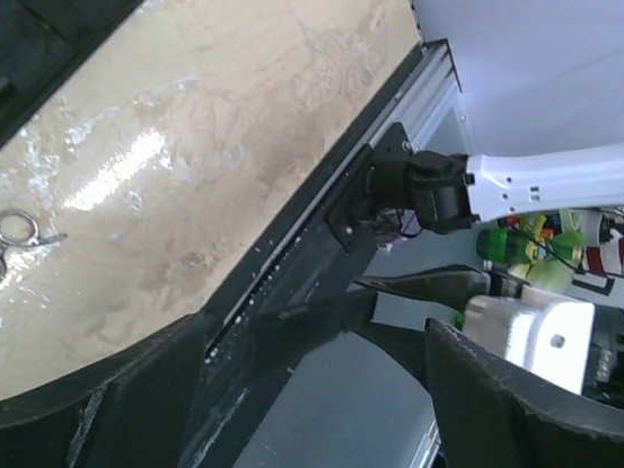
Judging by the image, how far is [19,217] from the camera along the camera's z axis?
1.028 feet

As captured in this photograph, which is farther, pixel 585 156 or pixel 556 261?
pixel 556 261

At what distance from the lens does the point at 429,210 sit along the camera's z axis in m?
0.503

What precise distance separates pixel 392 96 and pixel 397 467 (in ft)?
1.961

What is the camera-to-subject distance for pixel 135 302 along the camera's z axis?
38.0 cm

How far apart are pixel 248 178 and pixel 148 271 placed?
0.136 metres

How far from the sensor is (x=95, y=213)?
349 mm

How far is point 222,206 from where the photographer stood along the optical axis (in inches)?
17.09

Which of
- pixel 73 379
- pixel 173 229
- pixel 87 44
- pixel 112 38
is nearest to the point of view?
pixel 73 379

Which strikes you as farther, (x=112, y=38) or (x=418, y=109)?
(x=418, y=109)

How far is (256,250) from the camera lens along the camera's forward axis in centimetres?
47.1

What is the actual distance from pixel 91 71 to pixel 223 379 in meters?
0.301

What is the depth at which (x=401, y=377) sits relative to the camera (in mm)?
694

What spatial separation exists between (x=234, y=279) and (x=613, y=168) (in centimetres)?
38.9

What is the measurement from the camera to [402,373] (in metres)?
0.697

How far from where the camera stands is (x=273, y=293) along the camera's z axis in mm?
488

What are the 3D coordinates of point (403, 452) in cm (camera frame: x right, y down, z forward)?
(15.6, 37.3, 72.8)

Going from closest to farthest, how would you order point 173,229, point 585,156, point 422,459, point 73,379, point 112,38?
point 73,379, point 112,38, point 173,229, point 585,156, point 422,459

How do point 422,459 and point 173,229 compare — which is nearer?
point 173,229

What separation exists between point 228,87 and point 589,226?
4.129 feet

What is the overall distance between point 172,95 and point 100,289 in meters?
0.172

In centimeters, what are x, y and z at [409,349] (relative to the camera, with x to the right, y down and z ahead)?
(6.0, 7.1, 26.6)

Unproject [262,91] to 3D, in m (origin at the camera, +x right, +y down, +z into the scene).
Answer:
(-0.050, -0.145, 0.455)
